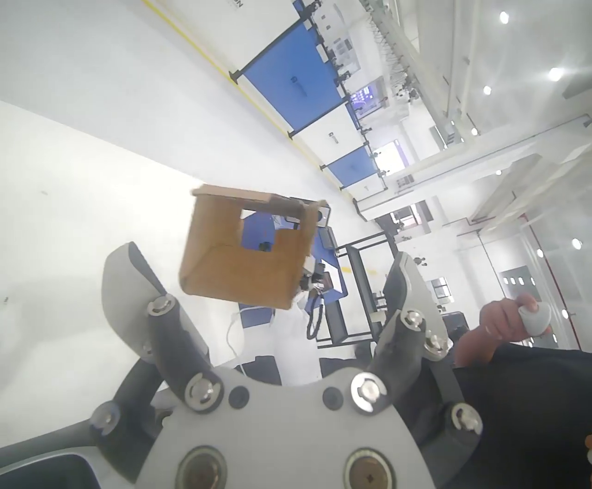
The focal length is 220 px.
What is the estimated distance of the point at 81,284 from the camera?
40.2 centimetres

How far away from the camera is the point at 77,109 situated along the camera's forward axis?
1.147 meters

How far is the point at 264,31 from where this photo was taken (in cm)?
247.7

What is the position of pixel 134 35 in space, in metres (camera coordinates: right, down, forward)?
(-1.262, -1.730, 1.663)

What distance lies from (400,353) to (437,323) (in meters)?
0.028

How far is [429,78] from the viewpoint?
4.807 meters

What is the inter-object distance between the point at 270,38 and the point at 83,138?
307.5 centimetres

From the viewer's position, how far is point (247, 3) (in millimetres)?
2178

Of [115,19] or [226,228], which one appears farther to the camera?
[115,19]

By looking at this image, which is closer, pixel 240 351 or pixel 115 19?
pixel 240 351

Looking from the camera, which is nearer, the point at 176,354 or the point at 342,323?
the point at 176,354

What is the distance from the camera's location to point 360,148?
4.904 m

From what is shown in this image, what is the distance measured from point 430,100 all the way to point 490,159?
1.920 m

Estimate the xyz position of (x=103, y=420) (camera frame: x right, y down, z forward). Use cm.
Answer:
(-5.5, 5.2, 6.0)

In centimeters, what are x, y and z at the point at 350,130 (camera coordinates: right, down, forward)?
(127.6, -230.0, 439.6)

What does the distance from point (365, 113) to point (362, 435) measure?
6325mm

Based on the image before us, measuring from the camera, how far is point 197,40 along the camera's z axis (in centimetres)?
244.7

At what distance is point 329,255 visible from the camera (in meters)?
1.275

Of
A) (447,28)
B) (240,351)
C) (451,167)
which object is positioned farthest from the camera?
(451,167)

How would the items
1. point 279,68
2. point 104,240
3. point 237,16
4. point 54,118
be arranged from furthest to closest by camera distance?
point 279,68
point 237,16
point 54,118
point 104,240

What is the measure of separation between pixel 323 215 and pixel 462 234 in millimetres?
7527

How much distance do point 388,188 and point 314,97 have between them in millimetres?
3788

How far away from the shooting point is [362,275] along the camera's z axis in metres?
1.964
